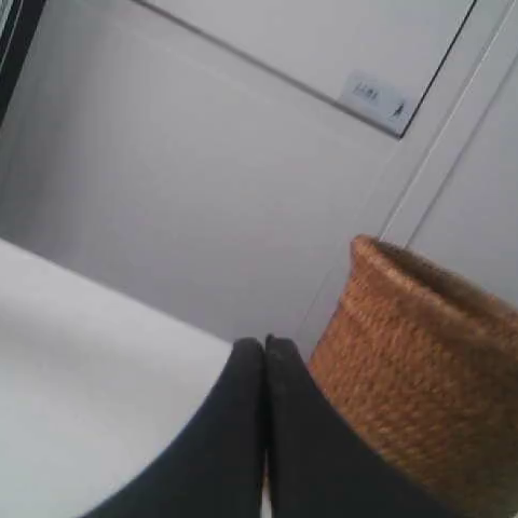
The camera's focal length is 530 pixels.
Operator: Need to align with the straw basket located at (446,400): what's my horizontal and vertical correction?
Robot: right: 12.7 centimeters / down: 15.9 centimeters
Operator: How far ahead, along the approach direction, is the straw basket located at (446,400) from the gripper fingers?
Robot: about 19.7 centimeters
